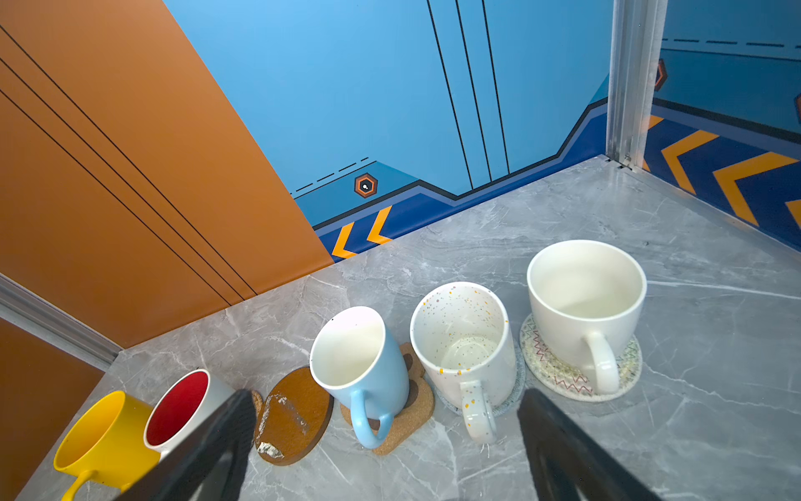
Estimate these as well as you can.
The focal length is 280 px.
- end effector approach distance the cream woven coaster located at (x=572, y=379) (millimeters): 126
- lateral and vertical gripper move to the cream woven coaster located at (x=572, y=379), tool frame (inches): 7 to the right, 6 down
